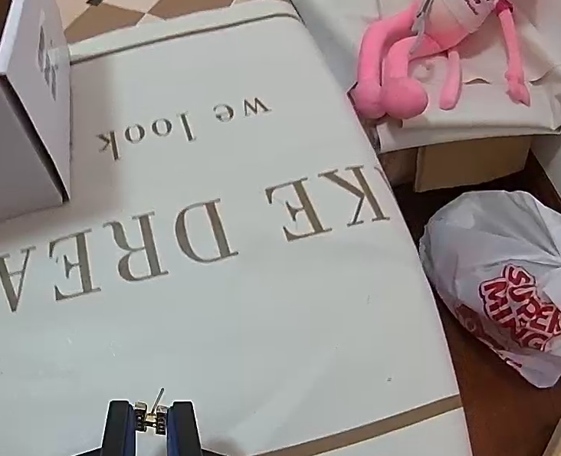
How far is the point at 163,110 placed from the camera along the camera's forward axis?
0.219 metres

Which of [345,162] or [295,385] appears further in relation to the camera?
[345,162]

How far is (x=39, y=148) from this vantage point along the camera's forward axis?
0.159 metres

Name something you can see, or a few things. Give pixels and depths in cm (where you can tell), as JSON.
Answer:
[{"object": "pink plush toy", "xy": [453, 20], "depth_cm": 64.7}, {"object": "small gold stud earring", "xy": [152, 416]}, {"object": "white shopping bag", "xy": [522, 288], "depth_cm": 48.9}]

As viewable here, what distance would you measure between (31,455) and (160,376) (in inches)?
2.07

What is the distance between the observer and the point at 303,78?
0.236 m

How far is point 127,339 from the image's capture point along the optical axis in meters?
0.154

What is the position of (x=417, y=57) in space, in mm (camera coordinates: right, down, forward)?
(217, -255, 663)

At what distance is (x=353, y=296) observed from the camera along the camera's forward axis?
0.554ft

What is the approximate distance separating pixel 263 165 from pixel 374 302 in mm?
74

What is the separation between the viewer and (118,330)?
0.156 m

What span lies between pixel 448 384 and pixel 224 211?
0.352 ft

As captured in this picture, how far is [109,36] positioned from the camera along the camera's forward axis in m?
0.259

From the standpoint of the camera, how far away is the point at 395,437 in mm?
142

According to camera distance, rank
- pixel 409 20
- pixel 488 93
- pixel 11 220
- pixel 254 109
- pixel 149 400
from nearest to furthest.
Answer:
pixel 149 400 < pixel 11 220 < pixel 254 109 < pixel 488 93 < pixel 409 20

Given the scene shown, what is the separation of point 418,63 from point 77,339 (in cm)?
64.4

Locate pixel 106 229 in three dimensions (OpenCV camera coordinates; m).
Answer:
(-0.068, 0.000, 0.178)

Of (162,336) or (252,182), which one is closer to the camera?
(162,336)
